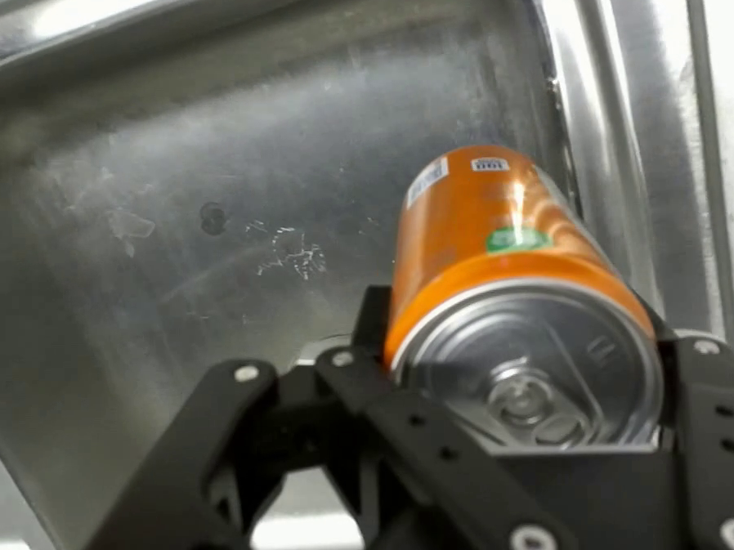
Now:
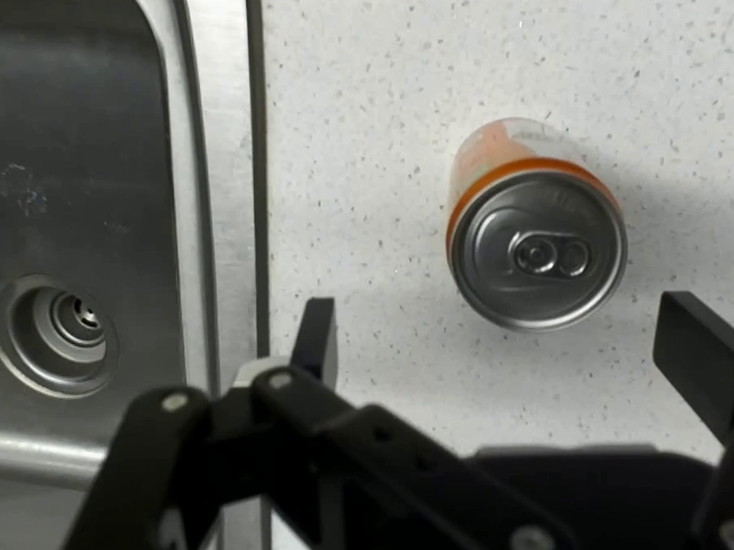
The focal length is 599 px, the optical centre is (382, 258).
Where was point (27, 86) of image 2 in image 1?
[280, 138]
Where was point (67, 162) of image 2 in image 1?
[339, 206]
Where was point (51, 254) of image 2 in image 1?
[339, 313]
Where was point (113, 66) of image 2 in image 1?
[370, 80]
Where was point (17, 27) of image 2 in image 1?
[258, 76]
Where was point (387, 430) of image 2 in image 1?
on the gripper
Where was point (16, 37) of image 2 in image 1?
[259, 88]
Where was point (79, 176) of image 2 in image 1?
[355, 217]
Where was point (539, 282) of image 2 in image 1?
out of view
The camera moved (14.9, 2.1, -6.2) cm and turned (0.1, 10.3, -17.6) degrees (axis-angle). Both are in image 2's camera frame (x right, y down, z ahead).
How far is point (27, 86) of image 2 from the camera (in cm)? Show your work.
Match in image 1: (280, 138)
Lens distortion: small
Corrected for the turn = (280, 138) rotated by (-0.1, -10.3, 17.6) degrees = (210, 91)
Disparity in x = 210 − 27 = 183 px
Pixels from centre = 210 − 382 = -172 px
Depth = (focal length × move right − pixels from centre × move ahead) ÷ disparity = (599 × 14.9 − (-172) × (-6.2)) ÷ 183 = (8925.1 − 1066.4) ÷ 183 = 7858.7 ÷ 183 = 42.9 cm
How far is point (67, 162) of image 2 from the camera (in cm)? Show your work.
Match in image 1: (339, 206)
Lens distortion: small
Corrected for the turn = (339, 206) rotated by (-0.1, -10.3, 17.6) degrees = (248, 178)
Disparity in x = 248 − 67 = 181 px
Pixels from centre = 248 − 382 = -134 px
Depth = (focal length × move right − pixels from centre × move ahead) ÷ disparity = (599 × 14.9 − (-134) × (-6.2)) ÷ 181 = (8925.1 − 830.8) ÷ 181 = 8094.3 ÷ 181 = 44.7 cm
